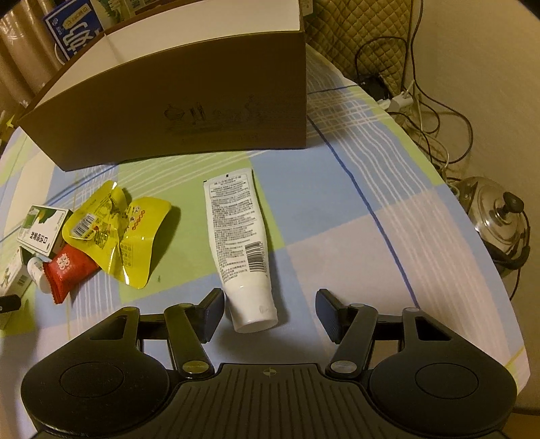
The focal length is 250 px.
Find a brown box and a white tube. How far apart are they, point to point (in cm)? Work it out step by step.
Brown box: at (175, 111), depth: about 18.8 cm
White tube: at (241, 250), depth: about 17.6 cm
Offset in the image plane: about 13.1 cm
Depth offset = 18.8 - 17.6 = 1.2 cm
Straight-line distance = sqrt(offset in the image plane^2 + depth offset^2) = sqrt(13.1^2 + 1.2^2) = 13.2 cm
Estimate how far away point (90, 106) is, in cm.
17.0
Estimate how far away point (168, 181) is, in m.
0.233
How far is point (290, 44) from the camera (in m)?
0.130
